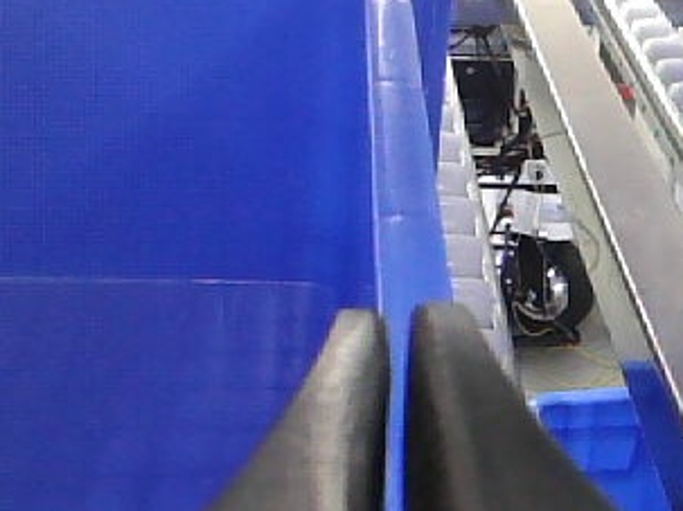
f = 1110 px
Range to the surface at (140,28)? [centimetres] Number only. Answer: 42.6
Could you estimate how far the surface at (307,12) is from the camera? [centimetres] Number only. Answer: 41.7
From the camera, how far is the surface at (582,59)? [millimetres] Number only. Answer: 688
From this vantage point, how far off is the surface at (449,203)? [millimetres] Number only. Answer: 558
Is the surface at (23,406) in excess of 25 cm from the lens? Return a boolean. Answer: true
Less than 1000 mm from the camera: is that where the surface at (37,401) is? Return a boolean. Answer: true
